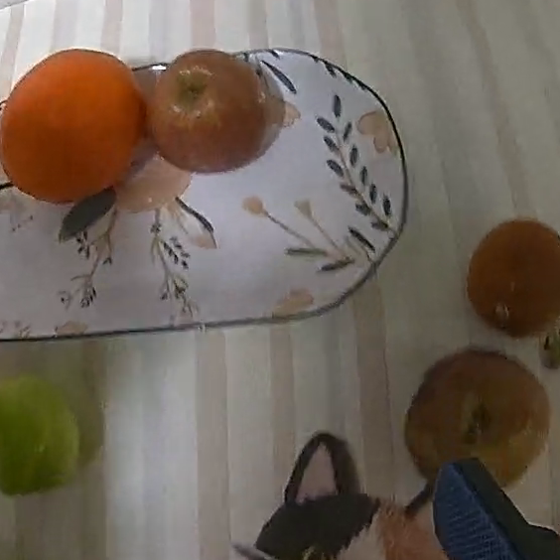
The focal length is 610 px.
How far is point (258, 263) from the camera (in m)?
0.312
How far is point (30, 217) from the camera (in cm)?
35.0
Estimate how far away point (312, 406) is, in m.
0.294
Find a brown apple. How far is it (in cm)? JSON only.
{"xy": [480, 422], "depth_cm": 22.6}
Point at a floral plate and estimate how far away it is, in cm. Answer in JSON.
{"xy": [309, 226], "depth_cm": 31.2}
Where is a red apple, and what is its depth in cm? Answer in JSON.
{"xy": [210, 109], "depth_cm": 28.0}
